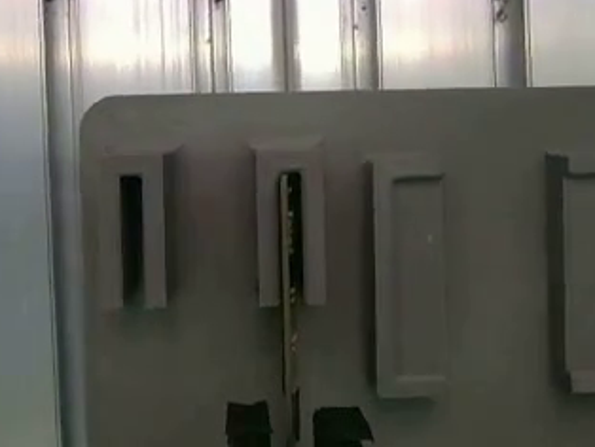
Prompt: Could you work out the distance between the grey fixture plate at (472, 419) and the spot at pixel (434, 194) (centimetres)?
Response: 6.1cm

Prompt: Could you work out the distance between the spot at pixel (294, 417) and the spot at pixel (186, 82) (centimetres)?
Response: 8.9cm

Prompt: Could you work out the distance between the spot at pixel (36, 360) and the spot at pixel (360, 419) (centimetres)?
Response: 9.4cm

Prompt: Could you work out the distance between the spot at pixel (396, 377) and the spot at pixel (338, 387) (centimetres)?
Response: 1.7cm

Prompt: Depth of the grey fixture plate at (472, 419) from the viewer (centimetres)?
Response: 20.3cm

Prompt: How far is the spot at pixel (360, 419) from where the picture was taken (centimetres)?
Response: 15.2cm

